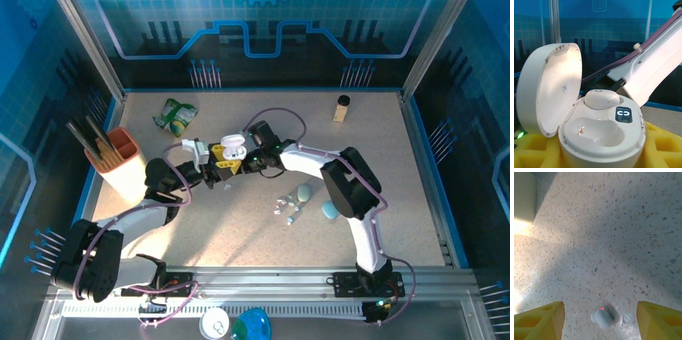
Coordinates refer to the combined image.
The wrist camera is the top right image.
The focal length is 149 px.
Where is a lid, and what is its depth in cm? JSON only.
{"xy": [549, 90], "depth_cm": 7.3}
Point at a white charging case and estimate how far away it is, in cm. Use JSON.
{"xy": [605, 137], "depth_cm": 6.3}
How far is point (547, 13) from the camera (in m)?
0.791
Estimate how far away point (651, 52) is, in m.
0.202
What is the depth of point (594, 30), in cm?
77.8
